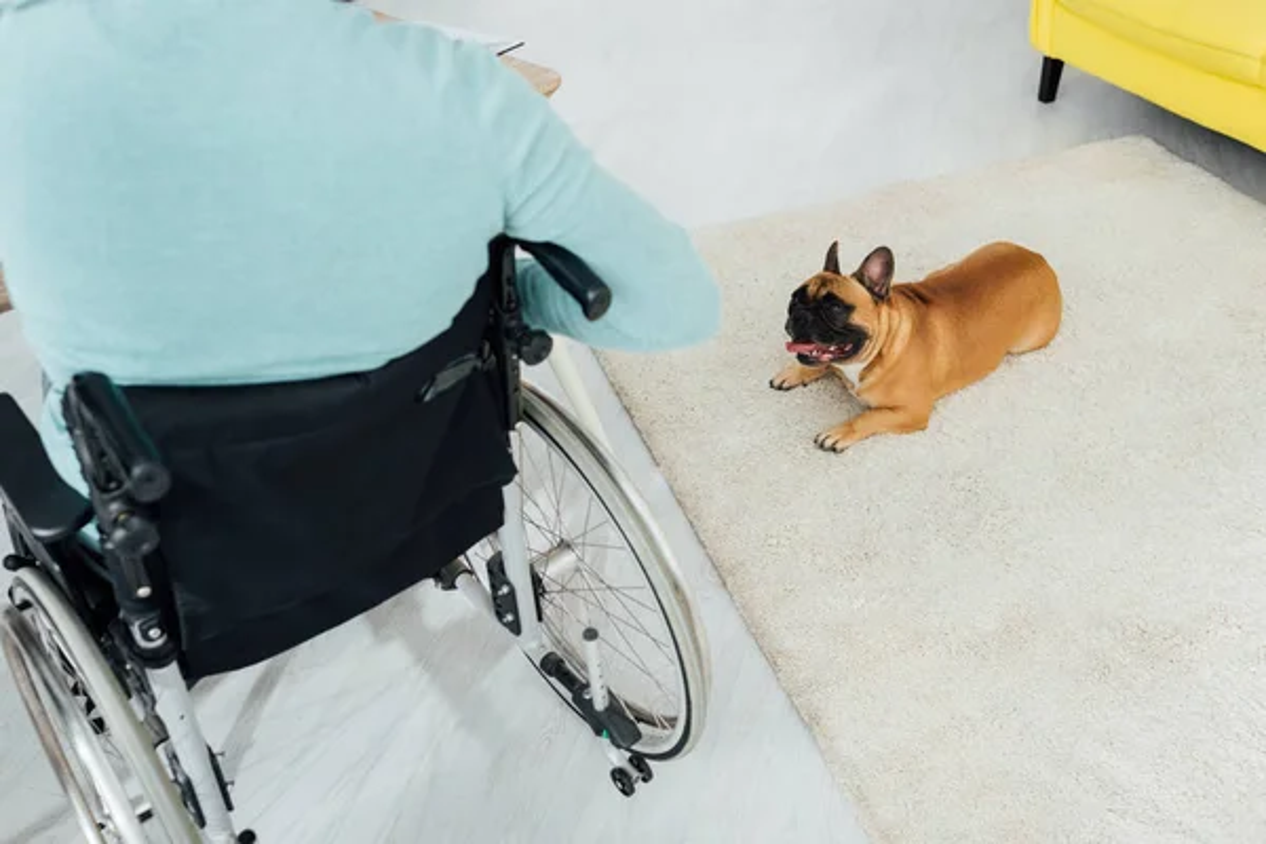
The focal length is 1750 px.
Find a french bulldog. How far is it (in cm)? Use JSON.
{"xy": [914, 332], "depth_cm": 283.7}
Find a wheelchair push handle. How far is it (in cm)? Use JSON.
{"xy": [114, 439], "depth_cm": 158.1}
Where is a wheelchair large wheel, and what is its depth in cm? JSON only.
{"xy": [608, 579], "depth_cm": 268.9}
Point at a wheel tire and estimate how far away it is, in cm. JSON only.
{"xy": [653, 545], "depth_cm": 201.9}
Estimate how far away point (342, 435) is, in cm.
172.3
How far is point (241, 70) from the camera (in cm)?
149.3
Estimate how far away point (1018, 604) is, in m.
2.61
